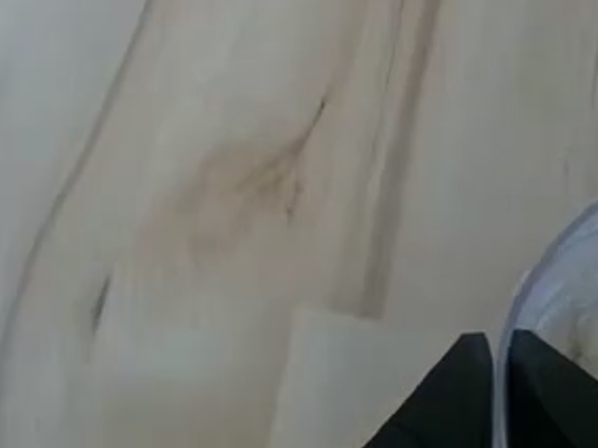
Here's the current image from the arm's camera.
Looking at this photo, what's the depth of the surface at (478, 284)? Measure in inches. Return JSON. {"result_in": 6.0}
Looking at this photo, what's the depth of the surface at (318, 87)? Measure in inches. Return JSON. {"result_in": 6.3}
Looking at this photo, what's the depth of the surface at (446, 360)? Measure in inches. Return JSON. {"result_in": 3.6}
